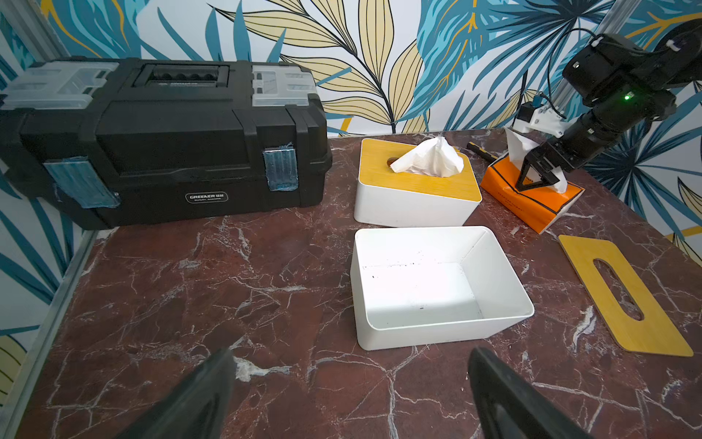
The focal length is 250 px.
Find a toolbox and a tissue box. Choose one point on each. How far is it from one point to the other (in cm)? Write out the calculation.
Toolbox: pixel (135, 141), depth ≈ 30.7 cm
Tissue box: pixel (398, 200), depth ≈ 41.9 cm
Difference in the image plane ≈ 35.7 cm
Depth difference = 41.9 − 30.7 = 11.2 cm
Distance = √(difference in the image plane² + depth difference²) = √(35.7² + 11.2²) = 37.4 cm
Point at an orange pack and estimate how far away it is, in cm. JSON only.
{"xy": [539, 205], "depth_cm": 48.6}
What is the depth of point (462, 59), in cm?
62.0
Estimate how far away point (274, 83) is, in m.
0.386
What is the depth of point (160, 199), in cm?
37.6
